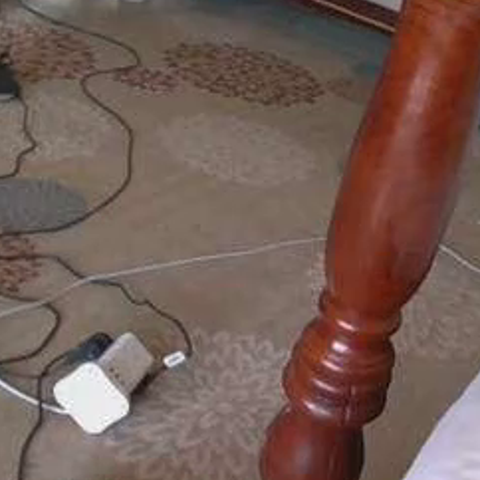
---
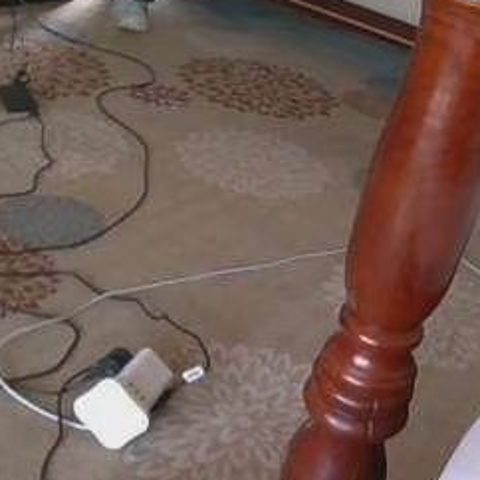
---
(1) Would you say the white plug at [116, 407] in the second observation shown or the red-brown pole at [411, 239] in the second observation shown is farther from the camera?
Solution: the white plug
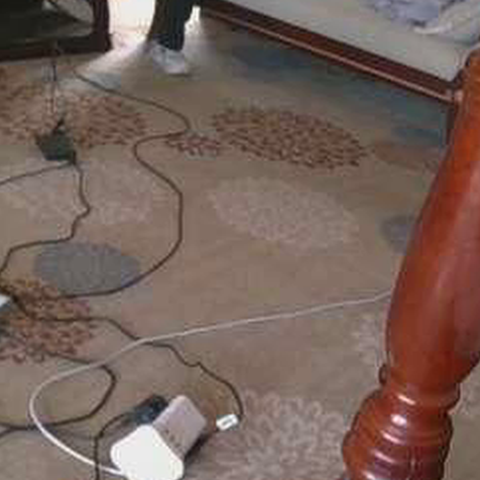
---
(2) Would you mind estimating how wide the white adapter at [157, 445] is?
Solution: 0.09 m
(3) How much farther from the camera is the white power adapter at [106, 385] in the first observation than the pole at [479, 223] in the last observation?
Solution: 0.59 m
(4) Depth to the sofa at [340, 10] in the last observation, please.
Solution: 3.10 m
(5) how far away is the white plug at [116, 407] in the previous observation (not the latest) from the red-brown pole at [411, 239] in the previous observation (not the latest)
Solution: 0.71 m
